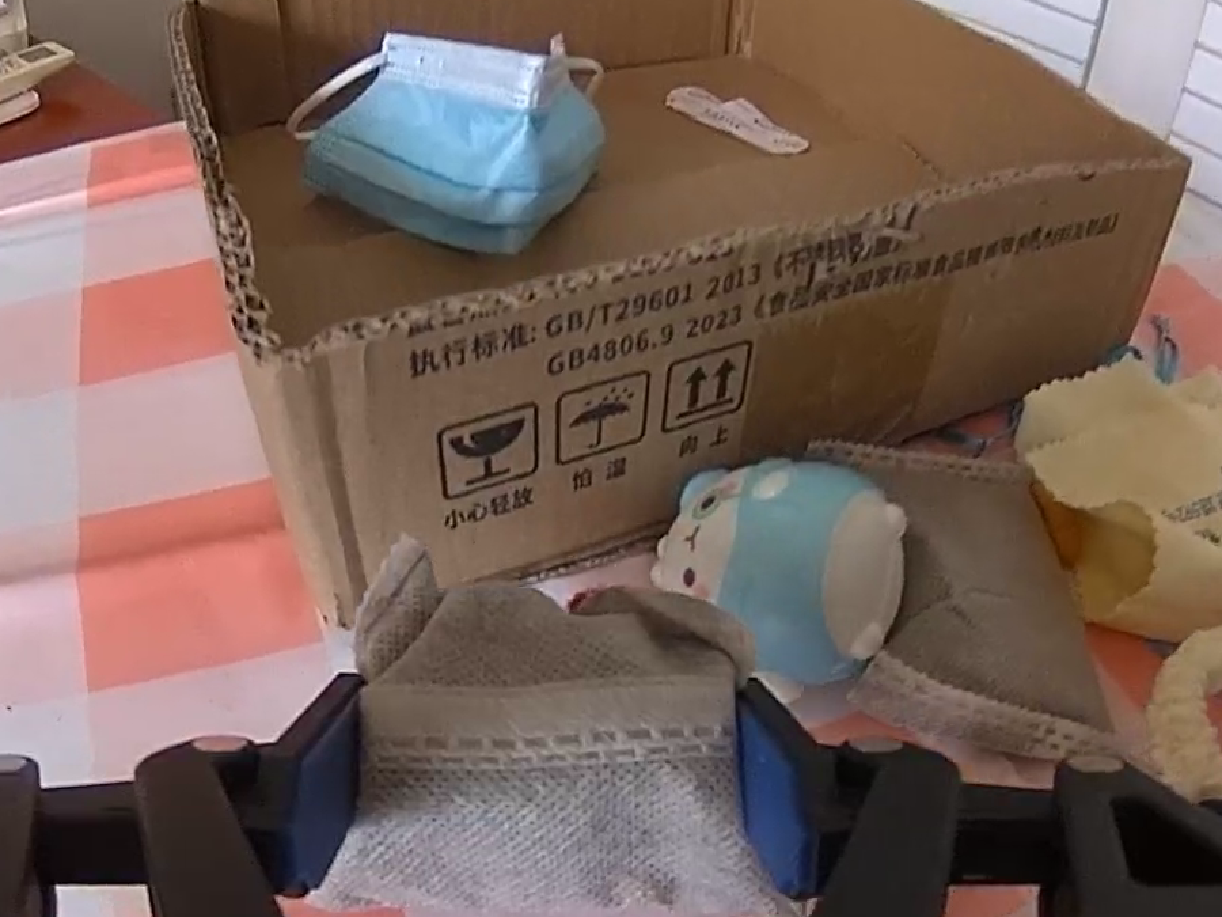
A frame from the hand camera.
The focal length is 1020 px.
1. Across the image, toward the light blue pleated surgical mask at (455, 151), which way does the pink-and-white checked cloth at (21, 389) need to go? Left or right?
right
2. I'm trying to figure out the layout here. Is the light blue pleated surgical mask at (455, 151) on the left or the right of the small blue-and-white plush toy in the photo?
left
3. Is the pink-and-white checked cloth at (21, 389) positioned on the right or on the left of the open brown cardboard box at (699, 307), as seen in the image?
left
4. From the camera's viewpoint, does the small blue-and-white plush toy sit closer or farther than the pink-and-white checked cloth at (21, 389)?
closer
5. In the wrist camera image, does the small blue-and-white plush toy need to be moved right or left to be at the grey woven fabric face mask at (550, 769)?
left
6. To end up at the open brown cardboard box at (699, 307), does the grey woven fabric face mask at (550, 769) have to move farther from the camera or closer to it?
farther
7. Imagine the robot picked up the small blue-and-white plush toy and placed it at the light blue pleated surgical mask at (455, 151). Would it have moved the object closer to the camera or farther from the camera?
farther
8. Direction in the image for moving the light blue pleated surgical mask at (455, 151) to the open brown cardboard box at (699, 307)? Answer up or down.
down
